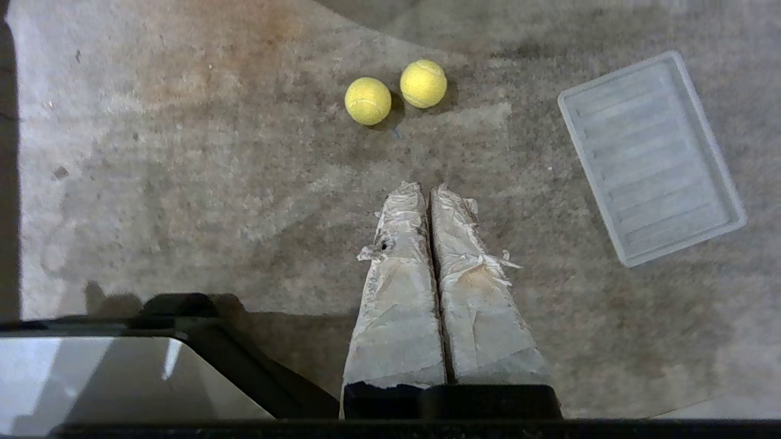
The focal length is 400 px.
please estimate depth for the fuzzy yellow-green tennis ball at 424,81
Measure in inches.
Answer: Maybe 21.5 inches.
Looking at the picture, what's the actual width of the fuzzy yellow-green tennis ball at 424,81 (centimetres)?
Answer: 6.4 centimetres wide.
